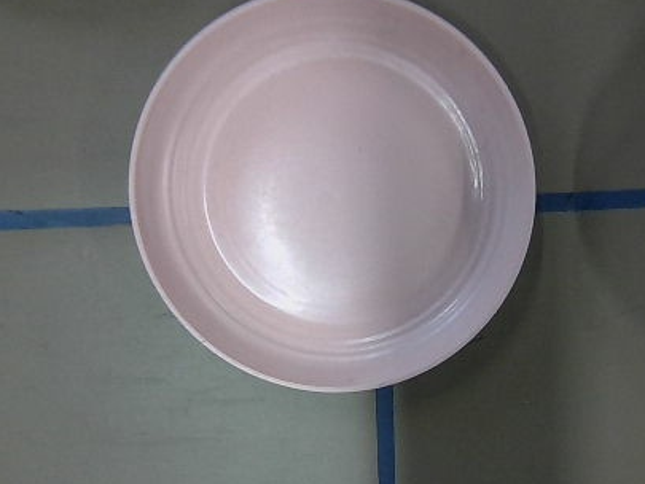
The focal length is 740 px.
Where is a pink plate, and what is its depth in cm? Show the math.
Location: (332, 183)
Edge pixels: (129, 189), (534, 189)
Size in the image = 534 - 129 = 405 px
Actual size ≈ 20.2 cm
Depth = focal length · actual size / size in the image = 740 · 20.2 / 405 = 36.9 cm
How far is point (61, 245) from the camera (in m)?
0.399
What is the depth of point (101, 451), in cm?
42.7
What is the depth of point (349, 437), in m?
0.425
